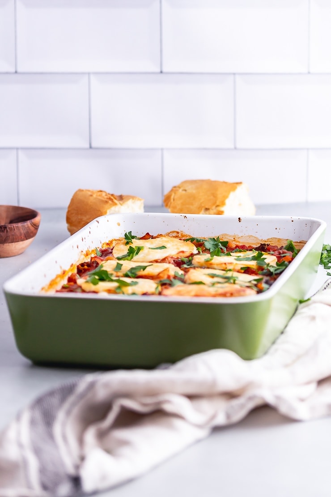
**Question:** Looking at this photo, what's the depth of the halloumi slice seen at (208, 290)?
A. 1.67 metres B. 0.82 metres C. 0.19 metres D. 0.40 metres
**Answer:** B.

**Question:** What's the distance to the point at (328, 40) from the camera position?
A. 1.41 metres B. 4.34 metres C. 2.47 metres
**Answer:** A.

**Question:** I need to know which of the crusty bread piece seen at (210, 198) and the point at (76, 156) is farther from the camera.
A. the point at (76, 156) B. the crusty bread piece seen at (210, 198)
**Answer:** A.

**Question:** Which one is deeper in the image, the point at (176, 10) or the green parsley leaf seen at (255, 258)?
A. the green parsley leaf seen at (255, 258) B. the point at (176, 10)
**Answer:** B.

**Question:** What's the distance from my viewpoint to the point at (121, 69)?
A. 0.90 metres B. 0.59 metres C. 1.39 metres D. 2.14 metres
**Answer:** C.

